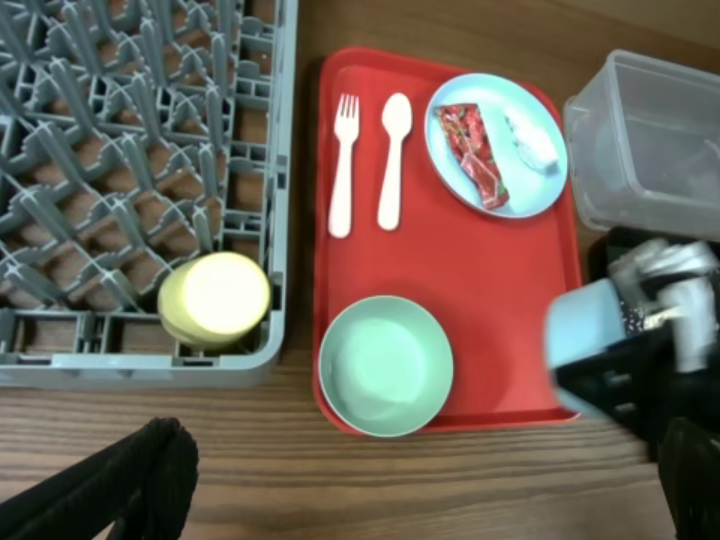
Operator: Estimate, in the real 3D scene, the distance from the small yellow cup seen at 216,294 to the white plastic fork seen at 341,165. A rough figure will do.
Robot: About 0.21 metres.
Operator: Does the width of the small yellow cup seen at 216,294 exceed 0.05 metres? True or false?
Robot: True.
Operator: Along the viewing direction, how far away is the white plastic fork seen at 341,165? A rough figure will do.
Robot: About 0.49 metres.
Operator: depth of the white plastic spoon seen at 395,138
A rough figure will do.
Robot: About 0.52 metres.
